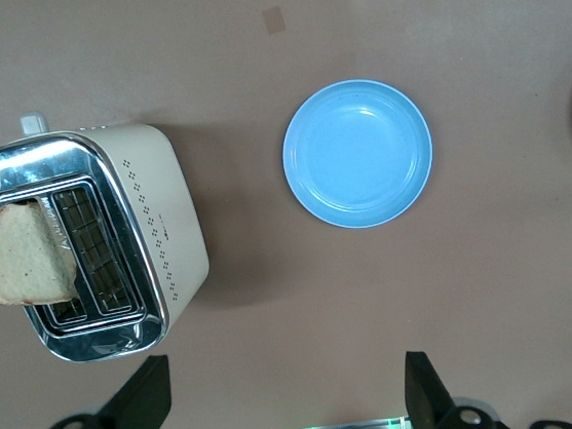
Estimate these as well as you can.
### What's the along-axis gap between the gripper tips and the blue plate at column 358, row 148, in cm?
39.1 cm along the approach axis.

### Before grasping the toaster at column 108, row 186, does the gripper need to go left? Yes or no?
Yes

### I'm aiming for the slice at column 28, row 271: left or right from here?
Left for the slice at column 28, row 271.

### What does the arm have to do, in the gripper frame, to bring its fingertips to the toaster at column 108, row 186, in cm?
It's 19.3 cm left, 6.7 cm up and 23.0 cm forward.

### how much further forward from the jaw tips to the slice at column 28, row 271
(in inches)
Estimated 8.7 in.

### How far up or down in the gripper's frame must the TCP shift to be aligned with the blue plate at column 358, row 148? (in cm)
Shift 11.5 cm up.

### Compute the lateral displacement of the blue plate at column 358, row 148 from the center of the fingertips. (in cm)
Around 6.9 cm right.

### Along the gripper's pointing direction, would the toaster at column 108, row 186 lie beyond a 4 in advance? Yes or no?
Yes

